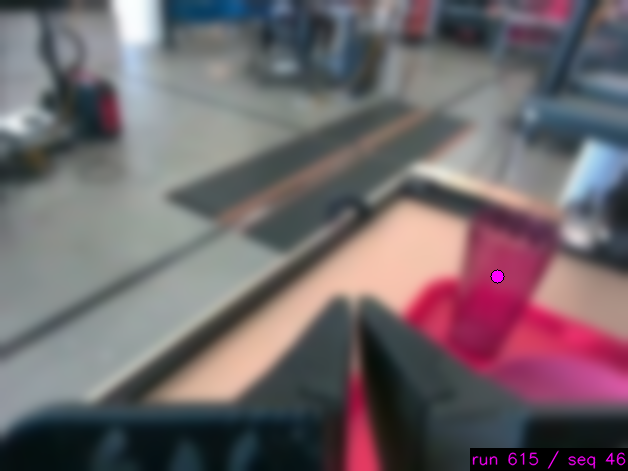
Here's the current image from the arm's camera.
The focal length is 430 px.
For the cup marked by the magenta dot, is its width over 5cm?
Yes.
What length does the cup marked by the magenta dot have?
16.7cm.
